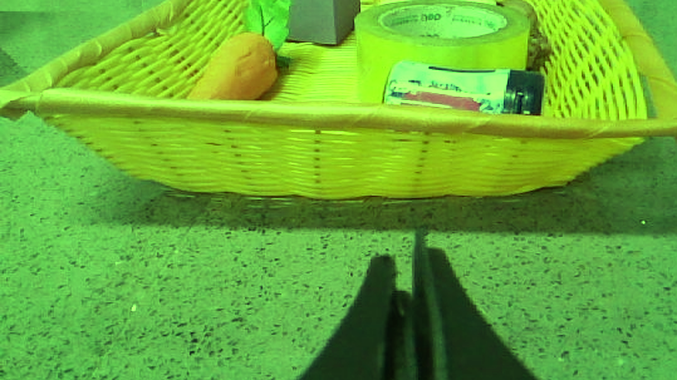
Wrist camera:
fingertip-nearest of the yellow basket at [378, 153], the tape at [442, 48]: The yellow basket.
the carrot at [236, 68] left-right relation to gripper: Left.
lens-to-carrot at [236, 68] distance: 37.5cm.
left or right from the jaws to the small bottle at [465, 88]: Right.
